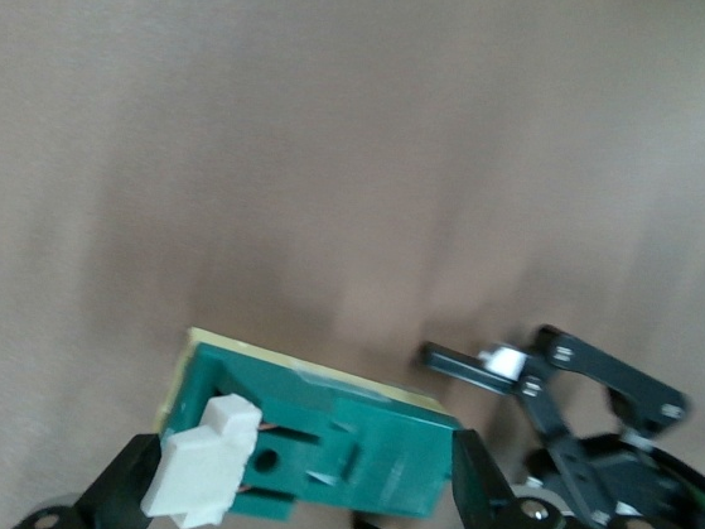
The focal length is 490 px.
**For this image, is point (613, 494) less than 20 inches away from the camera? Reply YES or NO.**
YES

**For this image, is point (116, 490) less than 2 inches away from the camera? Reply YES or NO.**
NO

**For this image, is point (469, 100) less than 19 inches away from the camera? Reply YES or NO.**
YES

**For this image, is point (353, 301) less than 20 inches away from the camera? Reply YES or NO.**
YES

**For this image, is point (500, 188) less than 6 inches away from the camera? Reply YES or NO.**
NO

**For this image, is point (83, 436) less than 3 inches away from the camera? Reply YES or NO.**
NO

